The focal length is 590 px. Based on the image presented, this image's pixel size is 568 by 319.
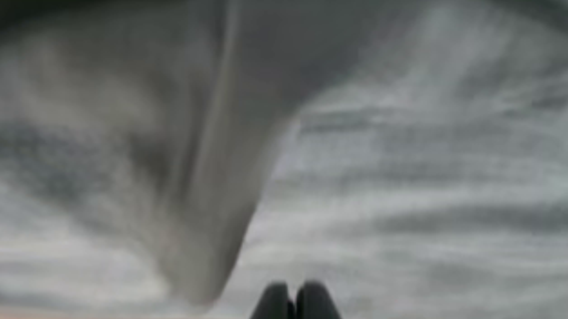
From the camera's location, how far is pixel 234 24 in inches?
3.25

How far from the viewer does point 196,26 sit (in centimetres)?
8.4

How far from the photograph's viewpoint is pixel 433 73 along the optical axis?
86 millimetres

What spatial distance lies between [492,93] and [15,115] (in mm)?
75

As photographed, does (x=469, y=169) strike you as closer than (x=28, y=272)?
Yes

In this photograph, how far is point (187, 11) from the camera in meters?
0.083

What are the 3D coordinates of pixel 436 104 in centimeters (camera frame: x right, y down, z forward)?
(2.4, -0.9, 9.2)

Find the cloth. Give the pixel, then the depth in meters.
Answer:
[536, 142], 0.098 meters

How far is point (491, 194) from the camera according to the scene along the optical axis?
0.107 metres

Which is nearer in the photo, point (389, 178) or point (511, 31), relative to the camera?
point (511, 31)

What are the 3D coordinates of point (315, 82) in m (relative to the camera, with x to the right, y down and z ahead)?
(0.005, -0.012, 0.087)

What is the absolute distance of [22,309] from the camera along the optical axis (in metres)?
0.155

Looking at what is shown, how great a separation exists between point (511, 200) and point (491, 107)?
24 mm

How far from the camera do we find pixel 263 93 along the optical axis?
8.8 centimetres

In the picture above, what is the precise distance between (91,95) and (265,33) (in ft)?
0.097

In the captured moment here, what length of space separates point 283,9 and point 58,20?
0.033 meters

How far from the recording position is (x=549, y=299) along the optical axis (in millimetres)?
146

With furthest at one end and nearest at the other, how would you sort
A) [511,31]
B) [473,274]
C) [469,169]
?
1. [473,274]
2. [469,169]
3. [511,31]
